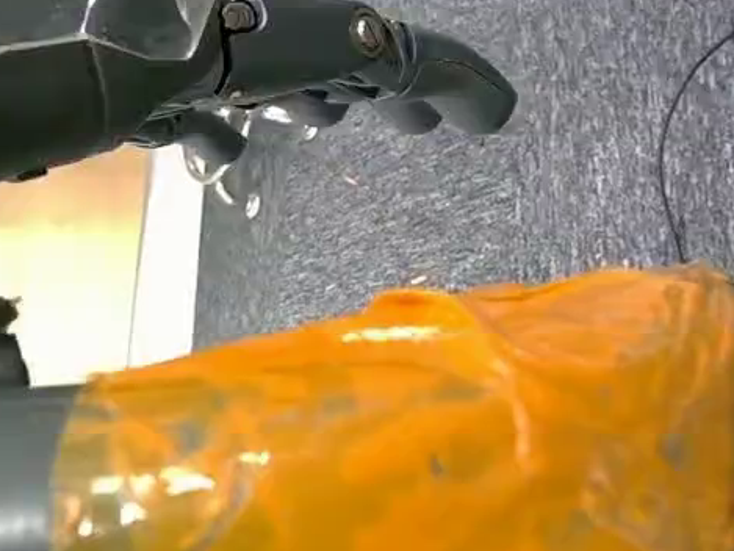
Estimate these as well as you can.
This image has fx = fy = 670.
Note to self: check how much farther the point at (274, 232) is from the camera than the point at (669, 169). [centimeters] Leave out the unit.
38.3
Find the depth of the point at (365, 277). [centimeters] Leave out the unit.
74.7
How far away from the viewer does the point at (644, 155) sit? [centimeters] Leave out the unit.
53.5
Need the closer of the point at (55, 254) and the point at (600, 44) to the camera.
point at (600, 44)
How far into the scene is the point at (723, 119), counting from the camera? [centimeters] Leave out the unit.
49.5
